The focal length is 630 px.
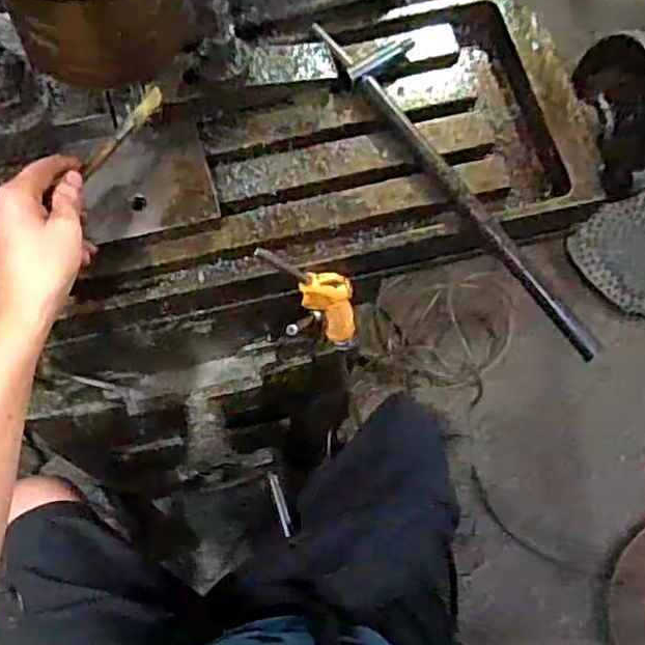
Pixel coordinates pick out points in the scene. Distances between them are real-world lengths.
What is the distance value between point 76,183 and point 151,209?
0.290 ft

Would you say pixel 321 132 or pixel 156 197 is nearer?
pixel 156 197

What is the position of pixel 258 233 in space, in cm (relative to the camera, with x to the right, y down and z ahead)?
(-5.9, -7.2, 55.6)

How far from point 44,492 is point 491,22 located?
67.5 cm

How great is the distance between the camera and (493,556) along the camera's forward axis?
136.1 cm

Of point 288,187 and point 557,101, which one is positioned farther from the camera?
point 557,101

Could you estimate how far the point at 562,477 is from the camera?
1.31m

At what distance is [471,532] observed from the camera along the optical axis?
121.8cm

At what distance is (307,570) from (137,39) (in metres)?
0.49

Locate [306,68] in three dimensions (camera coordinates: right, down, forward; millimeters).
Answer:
(-20, -208, 577)

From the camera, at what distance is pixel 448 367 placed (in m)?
1.47

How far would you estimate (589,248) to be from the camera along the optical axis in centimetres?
163.5

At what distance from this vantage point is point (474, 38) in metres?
0.69

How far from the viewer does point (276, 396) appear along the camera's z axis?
3.110 feet

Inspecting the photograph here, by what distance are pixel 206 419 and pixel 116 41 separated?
0.37m

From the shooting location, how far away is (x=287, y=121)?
610 millimetres

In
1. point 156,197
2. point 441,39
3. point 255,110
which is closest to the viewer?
point 156,197

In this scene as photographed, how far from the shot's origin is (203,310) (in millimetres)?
572

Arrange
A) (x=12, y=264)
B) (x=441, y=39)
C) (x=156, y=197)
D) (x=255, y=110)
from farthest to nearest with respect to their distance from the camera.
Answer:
(x=441, y=39), (x=255, y=110), (x=156, y=197), (x=12, y=264)

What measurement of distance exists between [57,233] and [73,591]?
0.38m

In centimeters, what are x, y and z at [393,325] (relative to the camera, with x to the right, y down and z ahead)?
(15.1, 1.8, 148.6)

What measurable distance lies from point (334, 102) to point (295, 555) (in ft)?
1.46

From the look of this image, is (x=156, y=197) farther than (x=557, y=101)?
No
